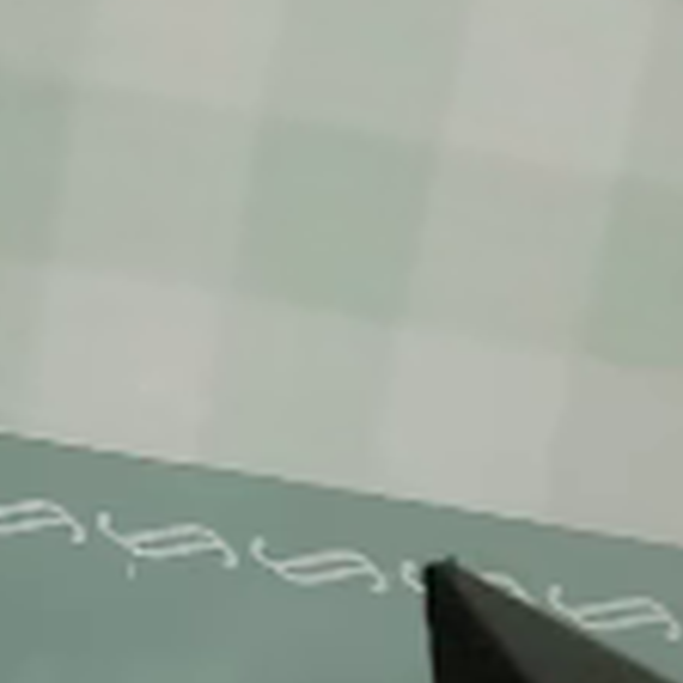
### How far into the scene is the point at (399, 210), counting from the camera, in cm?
roughly 31.7 cm

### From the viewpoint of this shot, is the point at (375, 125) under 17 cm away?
nope

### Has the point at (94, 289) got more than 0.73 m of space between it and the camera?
nope

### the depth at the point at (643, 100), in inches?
roughly 12.6 in

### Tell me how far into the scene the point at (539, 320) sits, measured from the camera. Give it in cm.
roughly 32.9 cm

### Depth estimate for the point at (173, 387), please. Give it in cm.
roughly 32.0 cm

